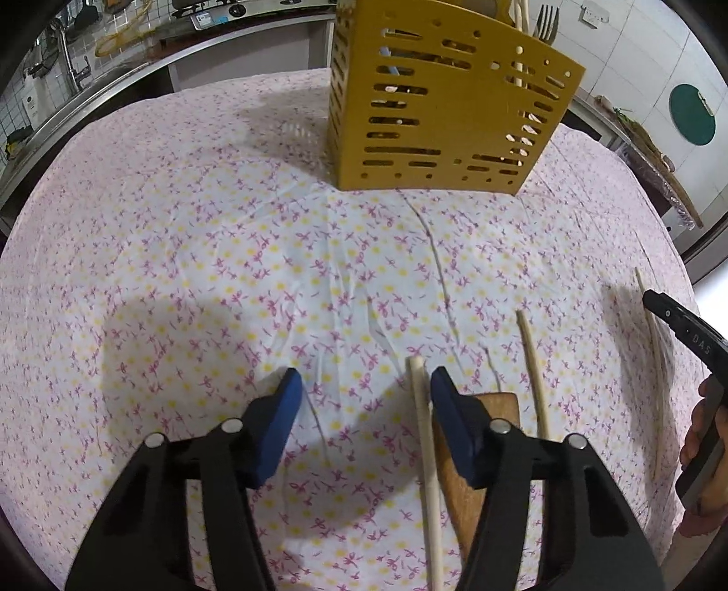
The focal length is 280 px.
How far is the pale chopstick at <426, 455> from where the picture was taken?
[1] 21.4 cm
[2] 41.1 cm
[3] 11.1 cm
[3]
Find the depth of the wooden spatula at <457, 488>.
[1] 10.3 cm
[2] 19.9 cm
[1]
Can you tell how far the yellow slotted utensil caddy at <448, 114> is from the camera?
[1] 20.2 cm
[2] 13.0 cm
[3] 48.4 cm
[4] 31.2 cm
[2]
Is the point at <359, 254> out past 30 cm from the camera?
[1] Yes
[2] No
[2]
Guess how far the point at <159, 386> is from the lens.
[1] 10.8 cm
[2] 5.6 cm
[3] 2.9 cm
[1]
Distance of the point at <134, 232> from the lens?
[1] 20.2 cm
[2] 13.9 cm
[2]
